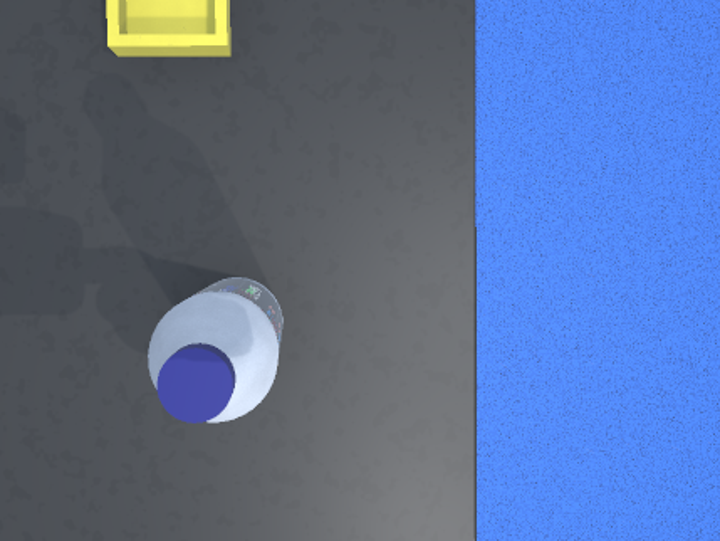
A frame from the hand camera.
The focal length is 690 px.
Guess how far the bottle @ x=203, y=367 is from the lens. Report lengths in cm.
26.9 cm
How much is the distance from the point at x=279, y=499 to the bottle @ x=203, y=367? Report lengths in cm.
24.1 cm
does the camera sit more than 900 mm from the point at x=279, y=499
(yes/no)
No
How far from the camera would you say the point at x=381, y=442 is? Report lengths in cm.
48.2 cm
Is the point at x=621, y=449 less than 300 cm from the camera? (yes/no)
Yes
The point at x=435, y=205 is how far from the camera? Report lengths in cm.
47.8 cm
